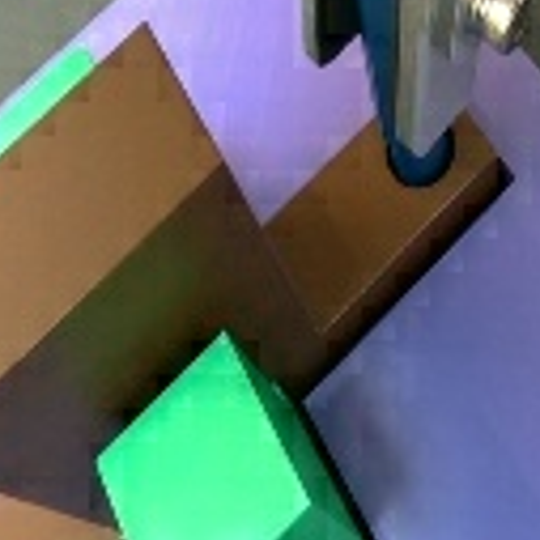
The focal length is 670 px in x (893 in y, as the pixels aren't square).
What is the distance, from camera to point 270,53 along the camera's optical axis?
0.213 meters

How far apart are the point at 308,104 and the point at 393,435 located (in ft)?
0.265

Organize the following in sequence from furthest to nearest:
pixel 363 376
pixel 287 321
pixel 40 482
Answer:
1. pixel 363 376
2. pixel 287 321
3. pixel 40 482

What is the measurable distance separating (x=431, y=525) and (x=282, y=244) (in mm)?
66

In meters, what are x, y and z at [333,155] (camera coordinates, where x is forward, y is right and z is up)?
(0.196, 0.019, 0.026)

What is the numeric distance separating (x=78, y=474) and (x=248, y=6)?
13.1 centimetres

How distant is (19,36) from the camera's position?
0.323 meters

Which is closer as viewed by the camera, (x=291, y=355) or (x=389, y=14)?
(x=389, y=14)

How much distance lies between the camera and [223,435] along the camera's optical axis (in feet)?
0.408

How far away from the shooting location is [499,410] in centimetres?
16.2

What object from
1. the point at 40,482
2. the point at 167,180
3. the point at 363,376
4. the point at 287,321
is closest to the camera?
the point at 167,180

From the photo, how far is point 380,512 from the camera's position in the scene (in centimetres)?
16.4

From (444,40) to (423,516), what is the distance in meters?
0.091

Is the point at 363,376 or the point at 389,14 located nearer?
the point at 389,14

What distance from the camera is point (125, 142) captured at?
0.115 metres

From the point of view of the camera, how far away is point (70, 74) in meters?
0.159

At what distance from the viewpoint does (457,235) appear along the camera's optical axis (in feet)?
0.598

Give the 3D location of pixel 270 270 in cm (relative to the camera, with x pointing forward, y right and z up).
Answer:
(13.4, 0.0, 0.0)

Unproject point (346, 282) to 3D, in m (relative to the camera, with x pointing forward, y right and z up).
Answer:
(0.174, 0.020, -0.002)

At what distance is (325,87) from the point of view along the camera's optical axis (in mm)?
204

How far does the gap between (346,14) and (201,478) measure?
0.250ft

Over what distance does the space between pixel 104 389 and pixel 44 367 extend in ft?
0.049

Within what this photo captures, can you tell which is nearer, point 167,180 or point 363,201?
point 167,180
